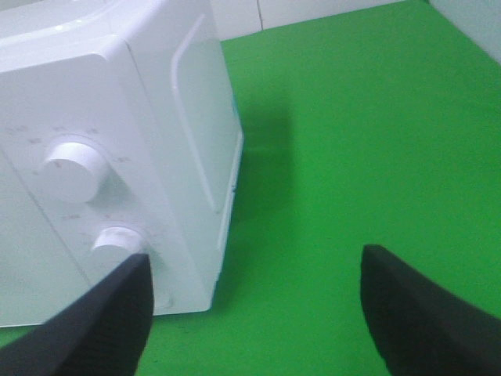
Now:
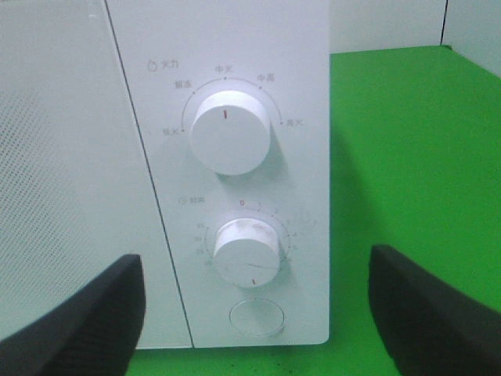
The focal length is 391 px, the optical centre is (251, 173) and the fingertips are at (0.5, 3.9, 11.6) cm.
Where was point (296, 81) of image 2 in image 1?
[113, 131]
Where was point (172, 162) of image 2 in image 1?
[47, 193]
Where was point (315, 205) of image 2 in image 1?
[161, 214]
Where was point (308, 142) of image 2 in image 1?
[139, 171]
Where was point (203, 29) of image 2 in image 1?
[35, 105]
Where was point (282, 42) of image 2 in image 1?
[94, 107]
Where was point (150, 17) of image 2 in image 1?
out of view
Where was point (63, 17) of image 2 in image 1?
out of view
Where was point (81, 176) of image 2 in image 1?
out of view
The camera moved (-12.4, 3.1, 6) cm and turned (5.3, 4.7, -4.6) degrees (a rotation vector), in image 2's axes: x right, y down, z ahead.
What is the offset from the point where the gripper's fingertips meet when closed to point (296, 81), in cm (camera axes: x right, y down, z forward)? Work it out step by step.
In image 1: (113, 131)
Lens distortion: small
With the camera's turn undone = (113, 131) rotated by (-5.3, -4.7, 4.6) degrees = (79, 154)
Shift in x = 79 − 296 = -217 px
Pixels from centre = 79 − 251 = -172 px
Depth = (focal length × move right − pixels from centre × move ahead) ÷ shift = (391 × (-12.4) − (-172) × 6) ÷ (-217) = (-4848.4 − (-1032)) ÷ (-217) = -3816.4 ÷ (-217) = 17.6 cm
Right of the camera = (x − centre x) × depth ÷ focal length = (296 − 251) × 17.6 ÷ 391 = 2.0 cm
Down from the camera = (y − centre y) × depth ÷ focal length = (81 − 173) × 17.6 ÷ 391 = -4.1 cm
From the fingertips = (right, down, depth) − fingertips = (2.0, -4.1, 17.6) − (0.5, 3.9, 11.6) = (1.5, -8.0, 6.0) cm
Would the fingertips close on that exact spot? no
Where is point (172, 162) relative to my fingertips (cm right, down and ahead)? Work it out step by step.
In image 1: (47, 193)
Lens distortion: small
With the camera's turn undone = (47, 193) rotated by (-5.3, -4.7, 4.6) degrees = (0, 213)
Shift in x = 0 − 172 = -172 px
Pixels from centre = 0 − 251 = -251 px
Depth = (focal length × move right − pixels from centre × move ahead) ÷ shift = (391 × (-12.4) − (-251) × 6) ÷ (-172) = (-4848.4 − (-1506)) ÷ (-172) = -3342.4 ÷ (-172) = 19.4 cm
Right of the camera = (x − centre x) × depth ÷ focal length = (172 − 251) × 19.4 ÷ 391 = -3.9 cm
Down from the camera = (y − centre y) × depth ÷ focal length = (162 − 173) × 19.4 ÷ 391 = -0.5 cm
From the fingertips = (right, down, depth) − fingertips = (-3.9, -0.5, 19.4) − (0.5, 3.9, 11.6) = (-4.4, -4.4, 7.8) cm
Would the fingertips close on that exact spot? no
